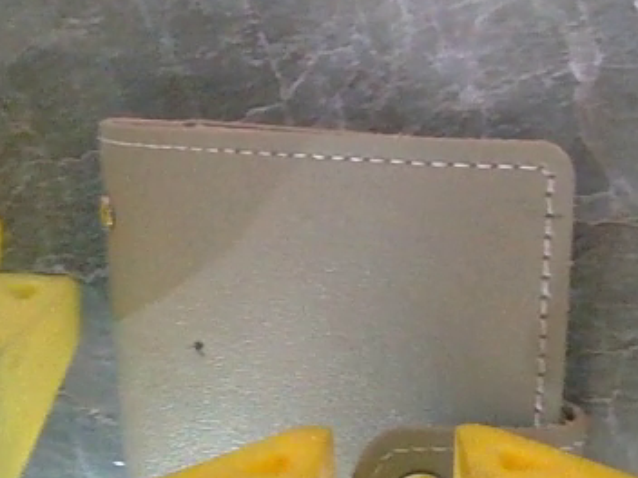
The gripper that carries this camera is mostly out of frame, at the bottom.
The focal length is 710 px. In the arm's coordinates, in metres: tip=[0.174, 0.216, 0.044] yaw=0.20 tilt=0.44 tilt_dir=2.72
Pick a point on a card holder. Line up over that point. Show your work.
Card holder: pixel (330, 270)
Where the gripper would land: (420, 418)
Gap right in the image: about -0.015 m
Gap up in the image: about 0.019 m
Image right, in the arm's axes = (cos(yaw), sin(yaw)) = (cos(0.20), sin(0.20)) = (0.980, 0.199)
Image up, in the arm's axes = (-sin(yaw), cos(yaw)) = (-0.199, 0.980)
Move = gap right * image right + gap up * image up = -0.015 * (0.980, 0.199) + 0.019 * (-0.199, 0.980) = (-0.018, 0.016) m
Goal = tip + move = (0.174, 0.216) + (-0.018, 0.016) = (0.156, 0.232) m
Distance to move = sqrt((-0.018)^2 + 0.016^2) = 0.024 m
Lined up to begin with (within 0.02 m)? 0.024 >= 0.02, so no
